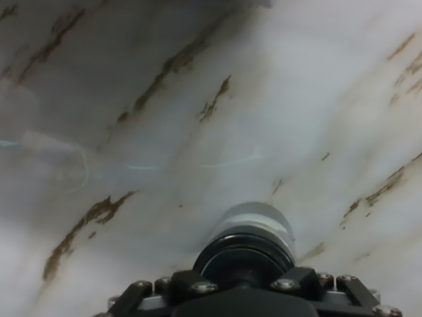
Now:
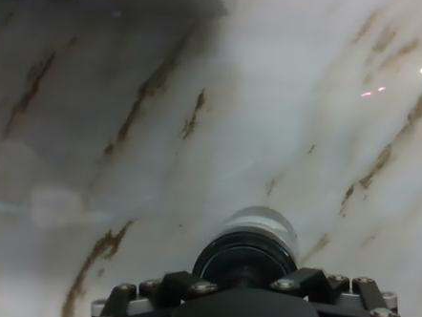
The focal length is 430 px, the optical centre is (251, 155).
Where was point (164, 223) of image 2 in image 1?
[164, 201]
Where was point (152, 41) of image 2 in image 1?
[187, 16]
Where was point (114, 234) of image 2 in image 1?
[112, 201]
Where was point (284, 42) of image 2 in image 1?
[320, 45]
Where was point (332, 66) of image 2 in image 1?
[362, 78]
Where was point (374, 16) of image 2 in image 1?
[414, 37]
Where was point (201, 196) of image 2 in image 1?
[207, 181]
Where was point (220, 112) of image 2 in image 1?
[241, 101]
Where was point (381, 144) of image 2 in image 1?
[394, 165]
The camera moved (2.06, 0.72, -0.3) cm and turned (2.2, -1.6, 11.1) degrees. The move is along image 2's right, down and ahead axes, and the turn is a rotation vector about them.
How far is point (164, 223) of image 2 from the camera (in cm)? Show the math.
Match in image 1: (164, 201)
Lens distortion: small
With the camera's turn undone = (164, 201) rotated by (-2.2, 1.6, -11.1) degrees = (188, 232)
Shift in x = 188 - 164 = 24 px
Pixels from centre = 188 - 251 = -63 px
Depth = (focal length * move right - pixels from centre * move ahead) / shift = (430 * 2.06 - (-63) * (-0.3)) / 24 = (885.8 - 18.9) / 24 = 866.9 / 24 = 36.1 cm
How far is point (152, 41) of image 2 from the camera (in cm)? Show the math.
Match in image 1: (187, 16)
Lens distortion: small
With the camera's turn undone = (187, 16) rotated by (-2.2, 1.6, -11.1) degrees = (176, 48)
Shift in x = 176 - 152 = 24 px
Pixels from centre = 176 - 251 = -75 px
Depth = (focal length * move right - pixels from centre * move ahead) / shift = (430 * 2.06 - (-75) * (-0.3)) / 24 = (885.8 - 22.5) / 24 = 863.3 / 24 = 36.0 cm
